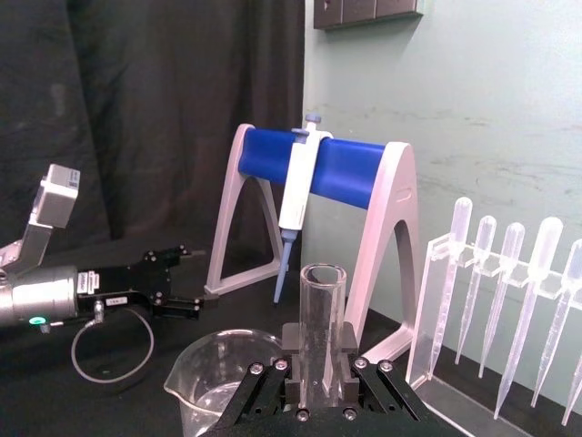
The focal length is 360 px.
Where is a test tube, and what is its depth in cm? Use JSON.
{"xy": [322, 299], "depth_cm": 13.3}
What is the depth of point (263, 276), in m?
0.674
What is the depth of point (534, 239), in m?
0.646
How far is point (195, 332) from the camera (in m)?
0.509
